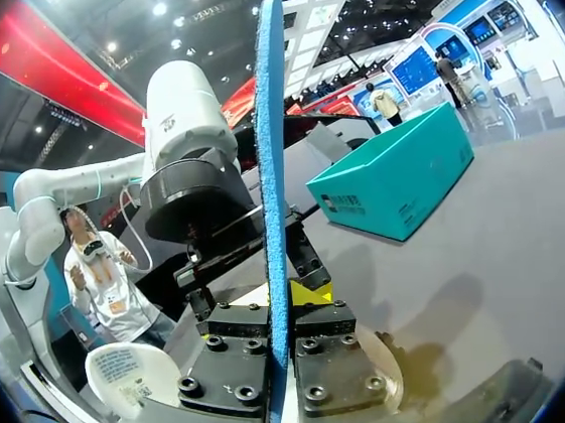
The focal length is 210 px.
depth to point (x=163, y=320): 1.03 metres
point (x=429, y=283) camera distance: 0.19 metres
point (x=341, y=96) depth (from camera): 6.91 metres
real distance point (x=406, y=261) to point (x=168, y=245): 2.64 metres
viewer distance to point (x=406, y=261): 0.26 metres
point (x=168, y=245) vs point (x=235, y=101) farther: point (x=235, y=101)
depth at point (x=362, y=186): 0.33 metres
